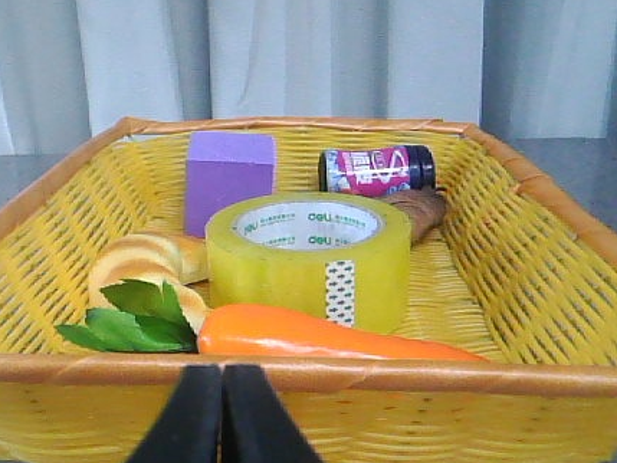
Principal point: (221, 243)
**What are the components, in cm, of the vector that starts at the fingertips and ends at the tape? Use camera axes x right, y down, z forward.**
[4.3, -2.7, 22.3]

